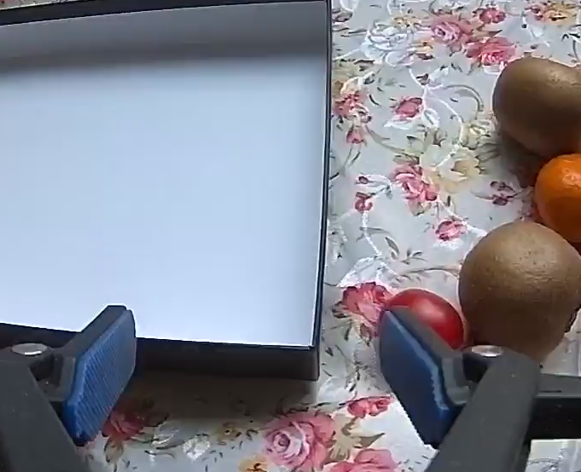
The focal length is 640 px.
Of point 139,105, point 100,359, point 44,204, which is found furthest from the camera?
point 139,105

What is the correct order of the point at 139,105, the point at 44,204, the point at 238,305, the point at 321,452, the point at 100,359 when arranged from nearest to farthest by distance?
the point at 100,359, the point at 321,452, the point at 238,305, the point at 44,204, the point at 139,105

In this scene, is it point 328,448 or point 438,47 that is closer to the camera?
point 328,448

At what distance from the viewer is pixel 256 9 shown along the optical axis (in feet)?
1.181

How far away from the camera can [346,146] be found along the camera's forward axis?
0.335 metres

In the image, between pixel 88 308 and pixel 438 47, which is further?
pixel 438 47

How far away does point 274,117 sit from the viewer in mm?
348

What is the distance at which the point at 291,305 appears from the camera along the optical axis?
0.290m

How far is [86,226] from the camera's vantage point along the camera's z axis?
0.324 m

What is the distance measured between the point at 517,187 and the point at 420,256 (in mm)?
64

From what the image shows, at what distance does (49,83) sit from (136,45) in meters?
0.062

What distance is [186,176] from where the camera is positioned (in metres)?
0.334

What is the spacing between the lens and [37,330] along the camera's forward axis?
10.06 inches

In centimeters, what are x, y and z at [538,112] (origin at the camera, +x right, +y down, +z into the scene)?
(12.0, -5.7, 28.6)

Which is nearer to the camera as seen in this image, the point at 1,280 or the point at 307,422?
the point at 307,422

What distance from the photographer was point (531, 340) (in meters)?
0.246

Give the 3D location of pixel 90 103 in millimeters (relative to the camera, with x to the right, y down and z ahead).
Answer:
(-122, -79, 369)

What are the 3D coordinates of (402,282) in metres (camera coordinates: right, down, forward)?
(0.051, 0.022, 0.290)

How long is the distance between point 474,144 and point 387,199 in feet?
0.192

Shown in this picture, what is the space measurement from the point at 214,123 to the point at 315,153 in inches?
2.43

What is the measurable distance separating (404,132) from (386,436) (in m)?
0.166

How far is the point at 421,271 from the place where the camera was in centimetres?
29.3

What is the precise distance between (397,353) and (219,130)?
244 millimetres
